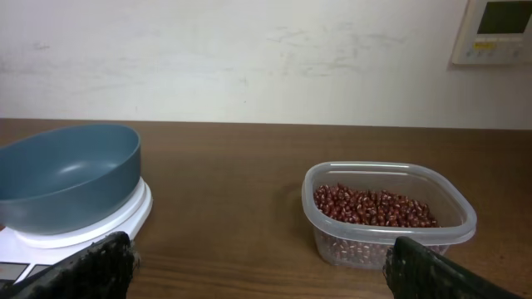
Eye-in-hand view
To get the bowl at (71, 167) to the scale at (30, 252), which way does it have to go in the frame: down or up?
[1] up
[2] down
[2] down
Which lateral direction should the bowl at (71, 167) be displaced in so that it is horizontally centred in the frame, the camera remaining stationary?
[1] right
[2] left
[1] right
As pictured, are the gripper fingers to the left or the right of the scale at (30, 252)?
[1] left
[2] right
[2] right
Picture the gripper moving 10 centimetres forward the way it points: would its fingertips end up past the bowl at (71, 167)?
[1] No
[2] Yes
[1] No
